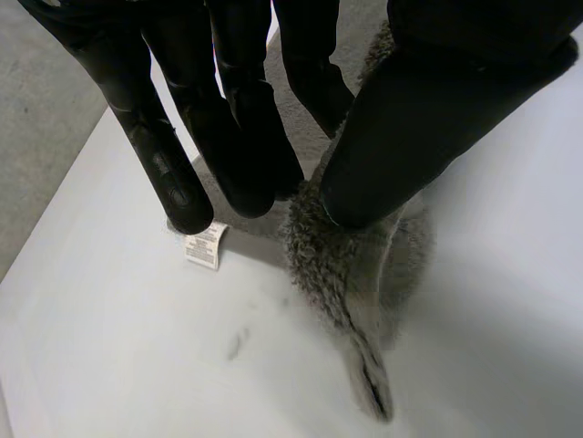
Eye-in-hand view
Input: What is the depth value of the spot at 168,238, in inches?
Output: 14.8
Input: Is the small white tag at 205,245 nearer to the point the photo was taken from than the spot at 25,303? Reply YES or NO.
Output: YES
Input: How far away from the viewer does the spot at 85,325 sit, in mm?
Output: 411
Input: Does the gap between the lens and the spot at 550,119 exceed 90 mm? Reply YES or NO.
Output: YES
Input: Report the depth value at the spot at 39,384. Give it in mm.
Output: 423
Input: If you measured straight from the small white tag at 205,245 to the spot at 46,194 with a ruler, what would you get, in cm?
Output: 49.0
